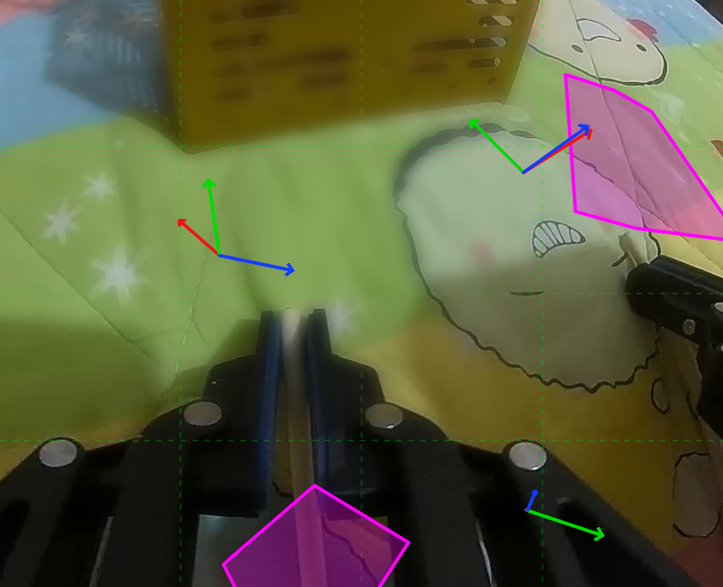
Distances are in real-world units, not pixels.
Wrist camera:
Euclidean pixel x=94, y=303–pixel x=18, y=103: 11.2 centimetres.
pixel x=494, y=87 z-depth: 19.0 centimetres.
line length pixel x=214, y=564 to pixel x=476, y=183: 14.8 centimetres.
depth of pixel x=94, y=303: 12.3 centimetres.
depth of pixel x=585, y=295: 15.0 centimetres.
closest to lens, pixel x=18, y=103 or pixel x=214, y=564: Pixel x=214, y=564.
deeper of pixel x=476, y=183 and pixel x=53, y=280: Pixel x=476, y=183.
